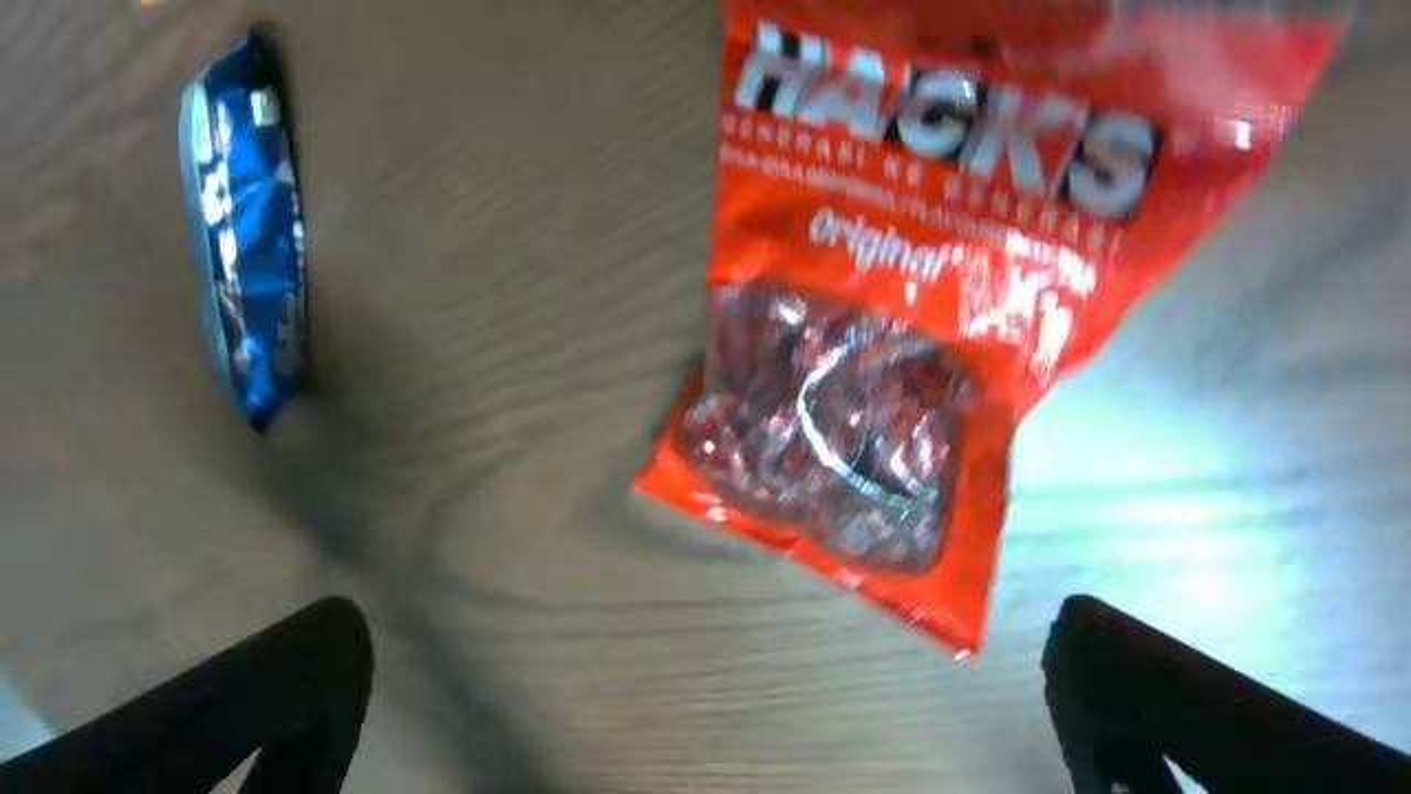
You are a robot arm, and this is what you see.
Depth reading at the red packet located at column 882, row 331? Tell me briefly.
About 0.166 m from the camera.
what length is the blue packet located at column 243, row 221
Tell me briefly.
0.138 m.
